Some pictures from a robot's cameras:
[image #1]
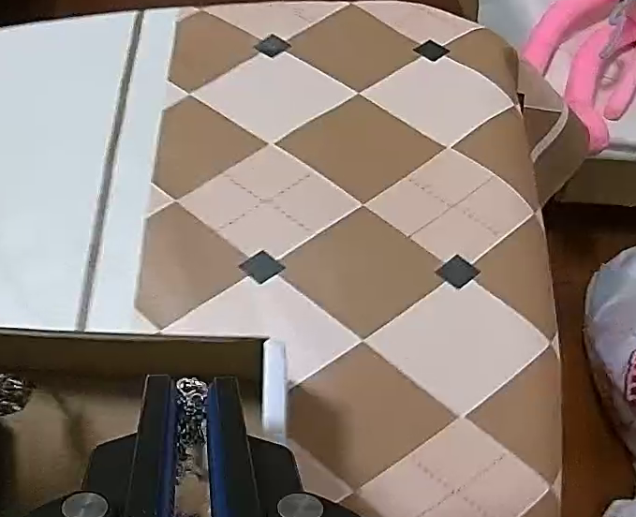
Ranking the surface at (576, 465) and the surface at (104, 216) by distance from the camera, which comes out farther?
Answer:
surface at (576, 465)
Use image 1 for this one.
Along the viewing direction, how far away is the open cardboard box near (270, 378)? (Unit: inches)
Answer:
6.1
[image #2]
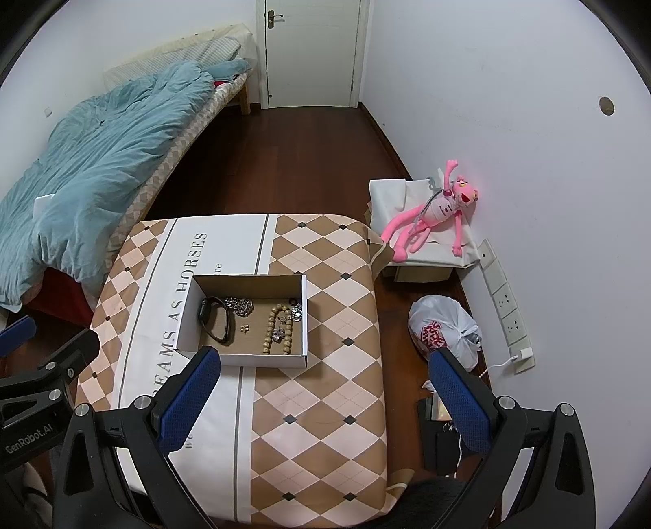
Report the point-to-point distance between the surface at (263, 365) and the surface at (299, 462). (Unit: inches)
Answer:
5.9
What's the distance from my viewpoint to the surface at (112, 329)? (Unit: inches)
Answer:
13.7
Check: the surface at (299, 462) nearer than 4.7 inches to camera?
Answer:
nope
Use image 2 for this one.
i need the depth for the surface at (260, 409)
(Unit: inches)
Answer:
12.2
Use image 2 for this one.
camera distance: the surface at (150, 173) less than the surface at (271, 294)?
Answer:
nope
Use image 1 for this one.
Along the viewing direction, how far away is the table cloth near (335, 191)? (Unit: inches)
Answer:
10.0
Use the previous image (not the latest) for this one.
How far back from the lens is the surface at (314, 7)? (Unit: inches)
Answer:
11.6
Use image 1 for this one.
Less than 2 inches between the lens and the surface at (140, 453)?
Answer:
nope
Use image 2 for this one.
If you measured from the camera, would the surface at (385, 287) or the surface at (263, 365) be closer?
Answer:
surface at (263, 365)
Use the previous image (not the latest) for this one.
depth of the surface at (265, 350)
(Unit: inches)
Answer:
6.2
